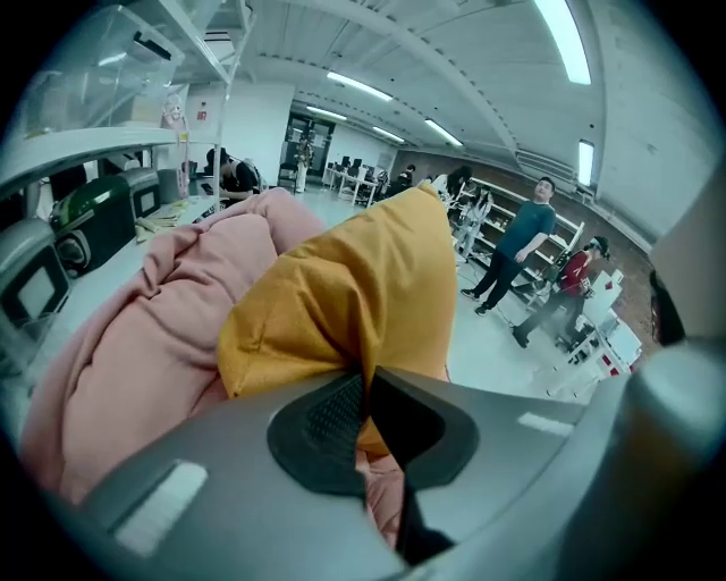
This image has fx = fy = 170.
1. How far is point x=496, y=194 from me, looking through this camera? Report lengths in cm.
Roughly 334.0 cm
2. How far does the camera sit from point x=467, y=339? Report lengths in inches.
Roughly 56.1 in
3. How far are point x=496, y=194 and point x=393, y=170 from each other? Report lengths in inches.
Roughly 126.0 in
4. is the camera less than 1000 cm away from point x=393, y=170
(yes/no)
Yes
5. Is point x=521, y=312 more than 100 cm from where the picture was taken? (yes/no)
Yes
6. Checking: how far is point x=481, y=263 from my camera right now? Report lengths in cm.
Roughly 357.5 cm
